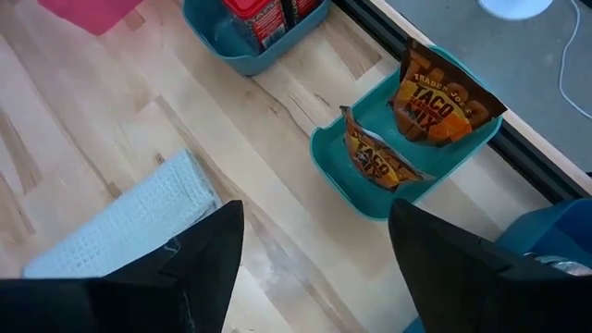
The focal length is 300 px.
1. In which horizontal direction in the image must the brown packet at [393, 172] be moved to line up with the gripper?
left
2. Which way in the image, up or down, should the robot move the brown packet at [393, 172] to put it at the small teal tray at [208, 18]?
up
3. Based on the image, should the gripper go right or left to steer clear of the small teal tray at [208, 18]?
right
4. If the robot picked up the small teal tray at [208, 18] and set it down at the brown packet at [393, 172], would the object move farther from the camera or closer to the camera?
closer
